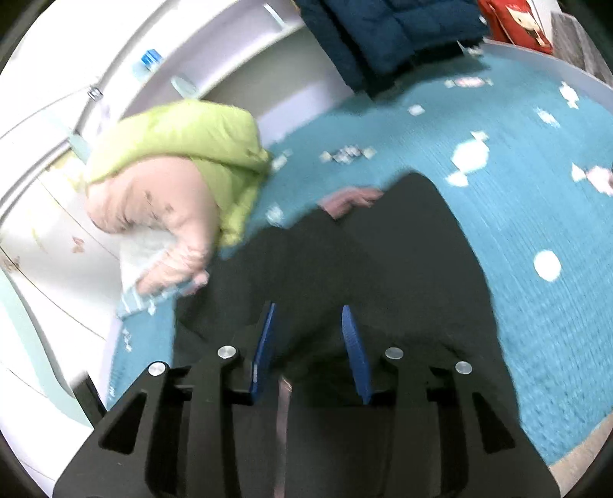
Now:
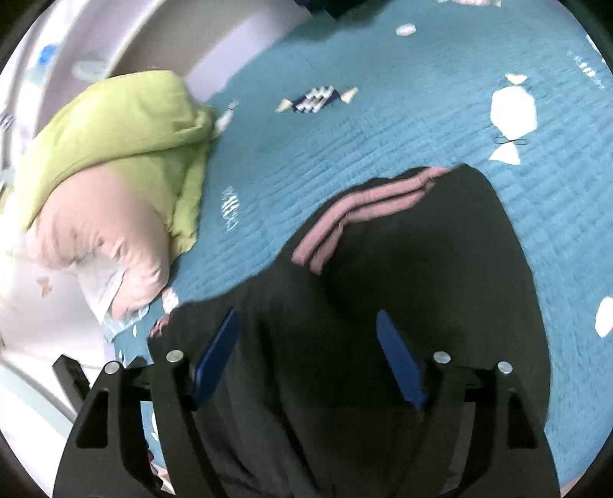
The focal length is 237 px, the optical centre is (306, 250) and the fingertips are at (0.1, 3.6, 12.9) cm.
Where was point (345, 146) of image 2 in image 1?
[359, 181]
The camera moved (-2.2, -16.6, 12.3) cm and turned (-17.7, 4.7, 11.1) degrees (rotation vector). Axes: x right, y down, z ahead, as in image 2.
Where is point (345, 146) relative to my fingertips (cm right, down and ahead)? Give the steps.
Same point in image 1: (359, 181)
Lens distortion: small
Corrected for the turn = (359, 181) rotated by (17.7, -4.7, -11.1) degrees = (322, 84)
Shift in y = 84 − 146 = -62 px
Pixels from centre = 84 − 250 = -166 px
Depth = (focal length × move down − pixels from centre × move ahead) ÷ shift = (237 × (-16.6) − (-166) × 12.3) ÷ (-62) = (-3934.2 − (-2041.8)) ÷ (-62) = -1892.4 ÷ (-62) = 30.5 cm
Right of the camera ≈ 5.3 cm
Down from the camera ≈ -14.6 cm
From the fingertips = (right, down, depth) − fingertips = (5.3, -14.6, 30.5) − (0.1, 3.6, 12.9) = (5.2, -18.2, 17.6) cm
Would the fingertips close on that exact spot? no
